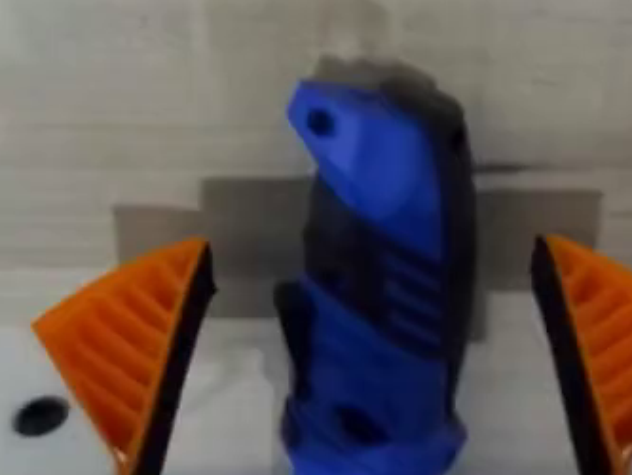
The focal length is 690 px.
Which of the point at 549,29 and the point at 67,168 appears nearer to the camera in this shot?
the point at 549,29

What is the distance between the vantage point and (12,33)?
0.641ft

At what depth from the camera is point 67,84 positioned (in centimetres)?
20.0

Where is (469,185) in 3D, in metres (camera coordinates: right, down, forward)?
(0.041, -0.014, 0.181)

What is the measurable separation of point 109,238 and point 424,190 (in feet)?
0.34

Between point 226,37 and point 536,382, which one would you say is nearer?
point 226,37

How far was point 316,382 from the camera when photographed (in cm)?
19.5

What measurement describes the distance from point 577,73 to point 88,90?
0.14m

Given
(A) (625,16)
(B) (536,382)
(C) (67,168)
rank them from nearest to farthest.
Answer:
(A) (625,16), (C) (67,168), (B) (536,382)

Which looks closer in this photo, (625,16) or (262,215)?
(625,16)

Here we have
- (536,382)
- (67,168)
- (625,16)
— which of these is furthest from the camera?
(536,382)

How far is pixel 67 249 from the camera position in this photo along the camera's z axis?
22.1 centimetres

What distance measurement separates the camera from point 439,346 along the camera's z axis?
0.619 ft

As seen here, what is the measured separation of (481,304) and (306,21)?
10.4 cm

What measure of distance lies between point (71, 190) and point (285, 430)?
0.10m

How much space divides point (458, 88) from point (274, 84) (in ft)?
0.17

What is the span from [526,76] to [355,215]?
0.216ft

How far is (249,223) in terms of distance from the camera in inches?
8.45

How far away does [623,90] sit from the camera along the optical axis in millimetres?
194

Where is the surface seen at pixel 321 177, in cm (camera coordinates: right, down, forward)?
(0.2, -1.6, 19.1)

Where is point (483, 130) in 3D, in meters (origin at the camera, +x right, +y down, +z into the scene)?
(0.049, -0.031, 0.200)

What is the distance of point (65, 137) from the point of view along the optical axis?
207 mm

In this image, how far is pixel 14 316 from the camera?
23.1 cm
